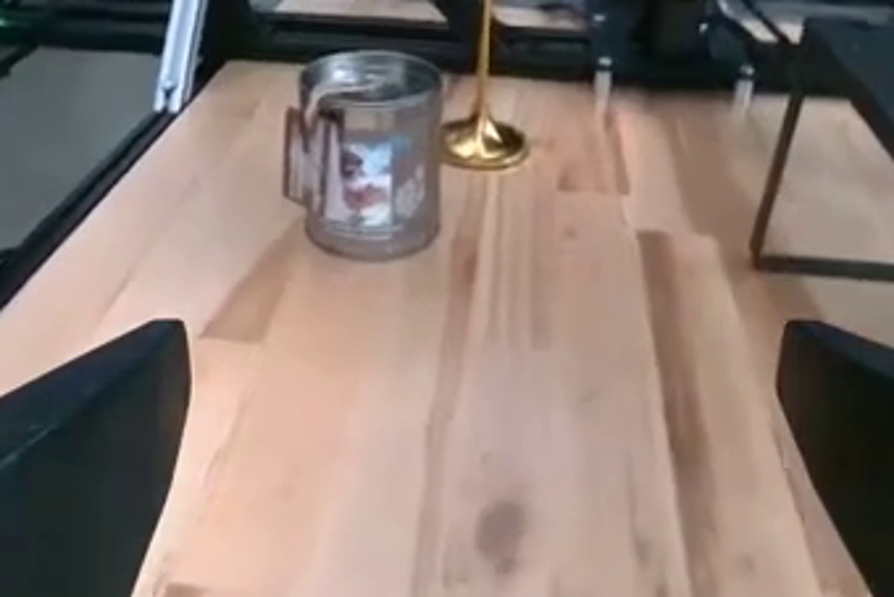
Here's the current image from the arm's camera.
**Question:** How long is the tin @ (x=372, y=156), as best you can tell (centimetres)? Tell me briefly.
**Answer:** around 11.3 cm

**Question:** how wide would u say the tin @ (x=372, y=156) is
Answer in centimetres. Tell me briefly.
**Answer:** Somewhere near 7.9 cm.

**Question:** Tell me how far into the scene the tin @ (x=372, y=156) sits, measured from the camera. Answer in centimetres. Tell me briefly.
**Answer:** It's 42.9 cm away.

